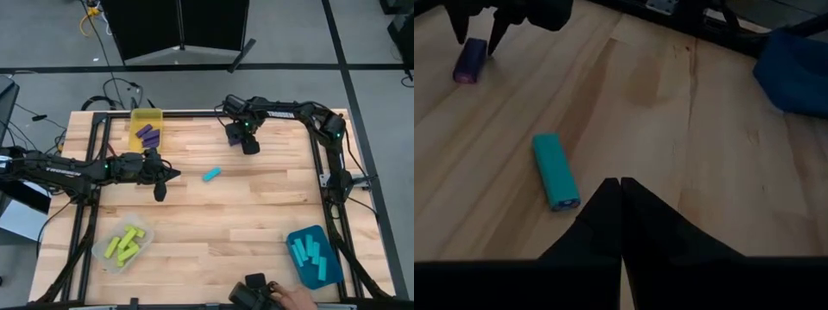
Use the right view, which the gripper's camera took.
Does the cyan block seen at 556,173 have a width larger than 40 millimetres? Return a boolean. False
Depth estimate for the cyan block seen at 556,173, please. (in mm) 274 millimetres.
